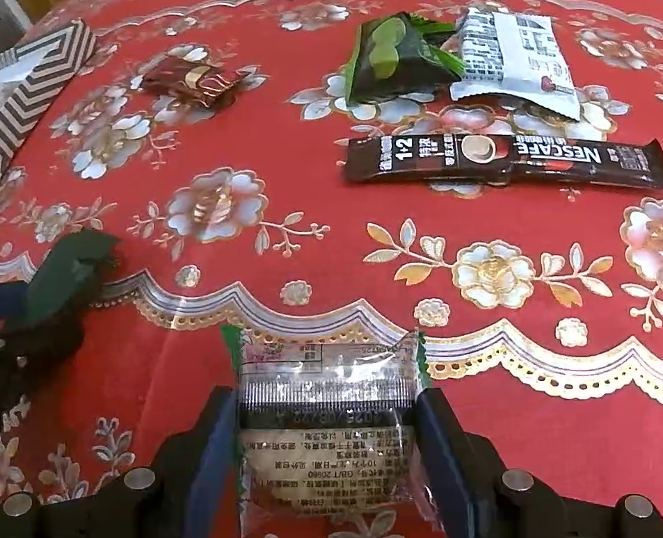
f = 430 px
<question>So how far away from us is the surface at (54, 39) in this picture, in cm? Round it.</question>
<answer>~31 cm</answer>
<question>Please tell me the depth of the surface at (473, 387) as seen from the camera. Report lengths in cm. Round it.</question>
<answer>~13 cm</answer>
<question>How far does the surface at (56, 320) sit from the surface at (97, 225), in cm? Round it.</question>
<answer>~7 cm</answer>
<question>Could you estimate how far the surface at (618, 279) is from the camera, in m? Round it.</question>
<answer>~0.14 m</answer>
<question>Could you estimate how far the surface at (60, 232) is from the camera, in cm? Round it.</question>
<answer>~21 cm</answer>
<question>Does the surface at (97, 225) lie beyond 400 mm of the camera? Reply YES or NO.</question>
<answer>NO</answer>
